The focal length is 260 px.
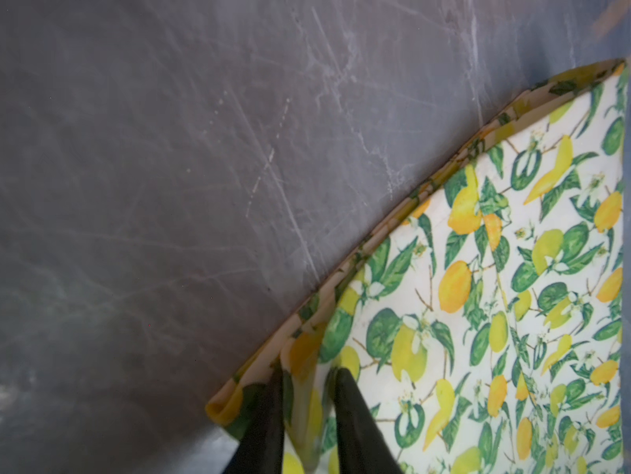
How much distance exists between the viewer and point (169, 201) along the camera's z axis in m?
0.076

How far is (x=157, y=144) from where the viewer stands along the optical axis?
7.3cm

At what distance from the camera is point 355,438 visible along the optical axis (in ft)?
0.218

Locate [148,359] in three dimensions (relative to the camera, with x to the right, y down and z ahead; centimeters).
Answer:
(-4.9, 3.4, 7.8)

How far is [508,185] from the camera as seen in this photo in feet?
0.424

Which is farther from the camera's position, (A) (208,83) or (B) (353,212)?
(B) (353,212)

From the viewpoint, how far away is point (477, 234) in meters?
0.130

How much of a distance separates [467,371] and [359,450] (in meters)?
0.101

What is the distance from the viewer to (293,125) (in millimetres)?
92

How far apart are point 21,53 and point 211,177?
0.154ft

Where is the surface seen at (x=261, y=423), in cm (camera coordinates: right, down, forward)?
(-1.4, 4.5, 6.9)

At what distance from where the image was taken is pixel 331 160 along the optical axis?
101mm

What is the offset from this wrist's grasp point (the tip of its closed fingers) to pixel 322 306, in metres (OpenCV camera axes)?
(0.004, -0.026, 0.003)

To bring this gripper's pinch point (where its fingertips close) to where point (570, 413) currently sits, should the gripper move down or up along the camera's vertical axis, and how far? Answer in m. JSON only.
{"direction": "down", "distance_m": 0.082}

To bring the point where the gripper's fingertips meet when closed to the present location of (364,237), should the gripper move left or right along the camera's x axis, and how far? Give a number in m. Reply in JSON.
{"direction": "right", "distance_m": 0.023}

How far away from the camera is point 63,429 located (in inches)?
2.76

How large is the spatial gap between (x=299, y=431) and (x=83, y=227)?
0.081 meters

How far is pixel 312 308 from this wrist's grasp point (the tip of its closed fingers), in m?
0.025

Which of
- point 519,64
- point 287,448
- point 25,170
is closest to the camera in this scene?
point 25,170

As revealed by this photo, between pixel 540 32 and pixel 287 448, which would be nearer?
pixel 287 448

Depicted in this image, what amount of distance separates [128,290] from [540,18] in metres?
0.251

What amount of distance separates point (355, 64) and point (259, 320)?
97 millimetres

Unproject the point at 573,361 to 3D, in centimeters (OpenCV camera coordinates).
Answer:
(18.8, 8.4, 19.6)

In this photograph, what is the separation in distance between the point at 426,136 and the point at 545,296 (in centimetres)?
12.6

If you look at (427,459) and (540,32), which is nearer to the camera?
(427,459)

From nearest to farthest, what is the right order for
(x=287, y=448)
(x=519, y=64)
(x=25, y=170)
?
(x=25, y=170) < (x=287, y=448) < (x=519, y=64)

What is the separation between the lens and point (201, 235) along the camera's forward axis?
81mm
